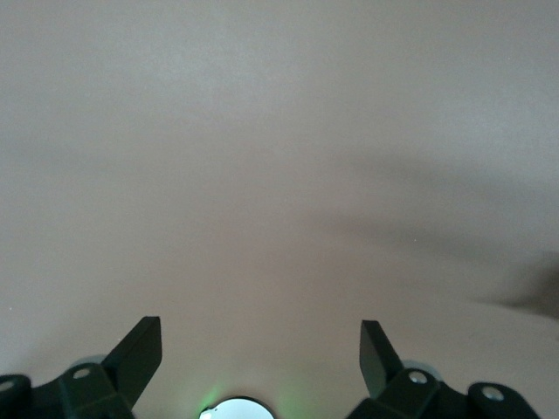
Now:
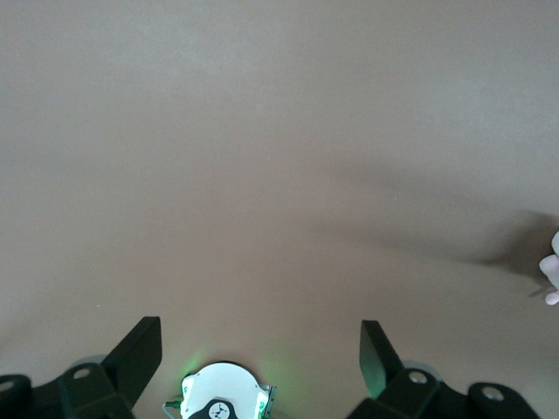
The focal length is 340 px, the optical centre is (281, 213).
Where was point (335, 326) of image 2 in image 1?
[352, 364]
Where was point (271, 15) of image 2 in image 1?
[285, 63]
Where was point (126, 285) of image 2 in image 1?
hidden
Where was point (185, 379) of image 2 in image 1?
[202, 413]
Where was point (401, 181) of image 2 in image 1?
[418, 222]
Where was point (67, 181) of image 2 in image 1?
[90, 221]
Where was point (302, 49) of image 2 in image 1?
[316, 95]
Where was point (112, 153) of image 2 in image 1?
[132, 195]
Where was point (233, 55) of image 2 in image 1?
[248, 102]
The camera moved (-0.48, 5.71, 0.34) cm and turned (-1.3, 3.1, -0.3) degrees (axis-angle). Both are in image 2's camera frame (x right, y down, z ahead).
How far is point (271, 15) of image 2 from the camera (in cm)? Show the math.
Match in image 1: (285, 63)
Lens distortion: small
With the camera's turn undone = (285, 63) rotated by (1.3, -3.1, 0.3) degrees = (267, 54)
Shift in y = 54 - 15 = 39 px
Pixels from centre = 54 - 213 = -159 px
Depth = (focal length × move down - pixels from centre × move ahead) / shift = (340 × 5.71 - (-159) × 0.34) / 39 = (1941.4 - (-54.06)) / 39 = 1995.46 / 39 = 51.2 cm
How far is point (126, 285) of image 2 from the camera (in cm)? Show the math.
Match in image 1: hidden, so can't triangulate
Estimated depth ≈ 65.8 cm
